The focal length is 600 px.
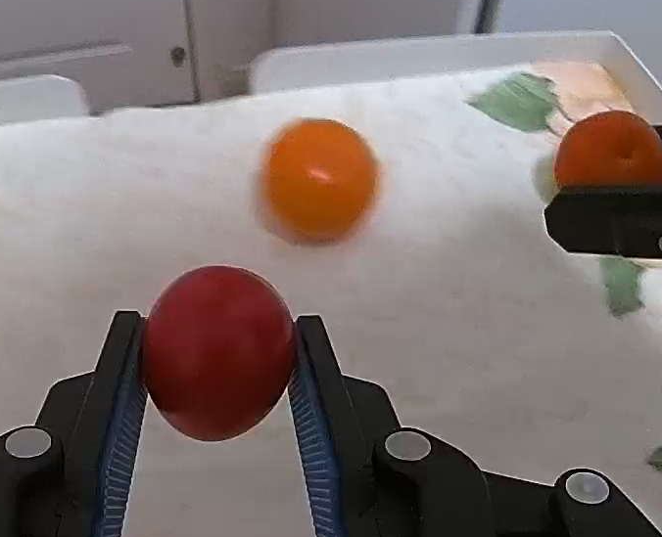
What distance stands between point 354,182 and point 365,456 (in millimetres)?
210

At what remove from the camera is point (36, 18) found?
1.09 meters

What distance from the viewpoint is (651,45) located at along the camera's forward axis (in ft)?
1.68

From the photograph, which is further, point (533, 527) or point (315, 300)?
point (315, 300)

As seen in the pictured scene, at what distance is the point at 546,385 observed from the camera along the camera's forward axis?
0.895 feet

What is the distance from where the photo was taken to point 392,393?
0.27 meters

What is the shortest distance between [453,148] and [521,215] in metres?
0.06

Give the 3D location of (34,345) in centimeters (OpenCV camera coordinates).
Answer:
(-13.5, 3.9, 25.5)

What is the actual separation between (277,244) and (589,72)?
0.27m

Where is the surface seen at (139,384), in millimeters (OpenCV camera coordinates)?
(-34, 22, 106)

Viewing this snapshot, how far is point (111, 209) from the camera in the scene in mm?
303

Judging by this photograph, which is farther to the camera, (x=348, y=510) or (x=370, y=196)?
(x=370, y=196)

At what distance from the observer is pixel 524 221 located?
327 mm

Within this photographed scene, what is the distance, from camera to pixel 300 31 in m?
1.02

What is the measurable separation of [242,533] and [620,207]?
17.9cm

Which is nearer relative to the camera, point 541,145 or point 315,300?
point 315,300

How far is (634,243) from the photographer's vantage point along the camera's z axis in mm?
142
